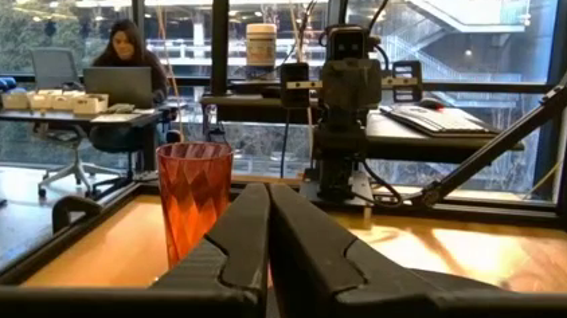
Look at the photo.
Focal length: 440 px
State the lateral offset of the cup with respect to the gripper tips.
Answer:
left by 44 millimeters
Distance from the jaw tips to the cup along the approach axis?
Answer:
347 millimeters
